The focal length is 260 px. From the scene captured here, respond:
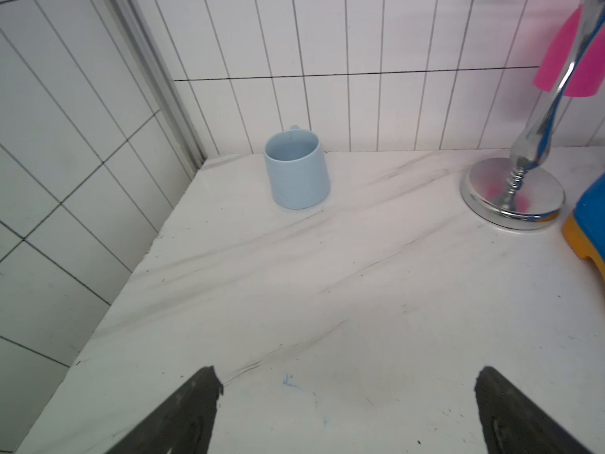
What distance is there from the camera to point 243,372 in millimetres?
282

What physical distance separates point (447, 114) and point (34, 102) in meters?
0.593

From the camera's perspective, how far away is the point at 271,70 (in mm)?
475

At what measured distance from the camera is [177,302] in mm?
349

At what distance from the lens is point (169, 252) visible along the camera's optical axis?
40.4cm

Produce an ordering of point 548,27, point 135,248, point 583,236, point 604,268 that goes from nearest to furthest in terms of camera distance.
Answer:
point 604,268, point 583,236, point 548,27, point 135,248

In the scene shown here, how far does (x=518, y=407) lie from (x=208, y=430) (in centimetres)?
9.7

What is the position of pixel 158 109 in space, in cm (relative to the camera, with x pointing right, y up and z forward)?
(-27.7, 21.7, 56.0)

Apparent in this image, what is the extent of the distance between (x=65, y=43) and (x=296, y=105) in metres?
0.325

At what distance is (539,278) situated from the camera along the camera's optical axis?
290mm

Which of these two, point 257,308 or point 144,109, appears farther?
point 144,109

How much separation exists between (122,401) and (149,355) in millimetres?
41

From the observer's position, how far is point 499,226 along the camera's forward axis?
34.8cm

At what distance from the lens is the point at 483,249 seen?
0.327 meters

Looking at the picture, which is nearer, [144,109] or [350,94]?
[350,94]

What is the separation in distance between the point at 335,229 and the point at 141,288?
268mm

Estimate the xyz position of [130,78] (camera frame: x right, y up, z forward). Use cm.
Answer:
(-29.2, 24.0, 49.8)

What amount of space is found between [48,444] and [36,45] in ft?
1.365

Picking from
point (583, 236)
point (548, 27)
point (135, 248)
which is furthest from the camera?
point (135, 248)

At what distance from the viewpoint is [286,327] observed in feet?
1.002

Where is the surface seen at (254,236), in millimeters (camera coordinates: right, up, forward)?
(-67, -14, 403)

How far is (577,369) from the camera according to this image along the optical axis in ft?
0.742

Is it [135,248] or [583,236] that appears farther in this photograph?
[135,248]
